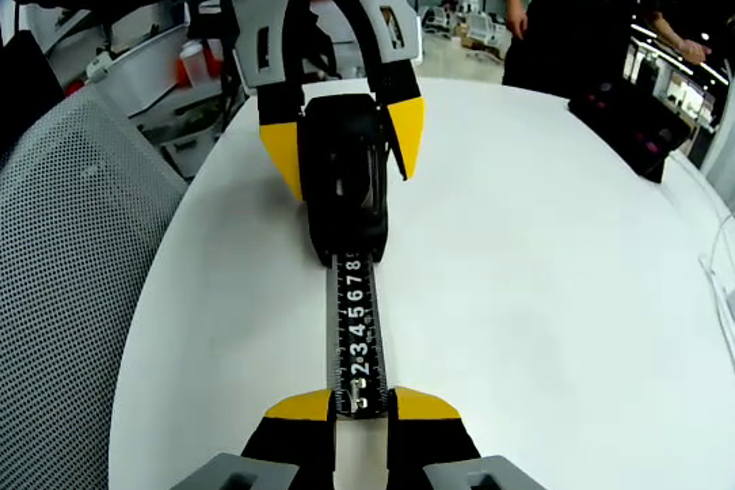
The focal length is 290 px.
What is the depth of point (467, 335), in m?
0.14
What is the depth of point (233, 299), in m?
0.16
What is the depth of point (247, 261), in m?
0.18
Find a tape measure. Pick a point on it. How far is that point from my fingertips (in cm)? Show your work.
Where the fingertips would meet: at (370, 378), depth: about 12.5 cm
Tape measure: at (361, 390), depth: about 11.5 cm
Forward = object depth - fingertip depth = 11.5 - 12.5 = -1.0 cm
Right of the fingertips: about -0.4 cm
Down from the fingertips: about 0.1 cm
Straight-line distance = sqrt(forward^2 + right^2 + down^2) = sqrt((-1.0)^2 + (-0.4)^2 + 0.1^2) = 1.1 cm
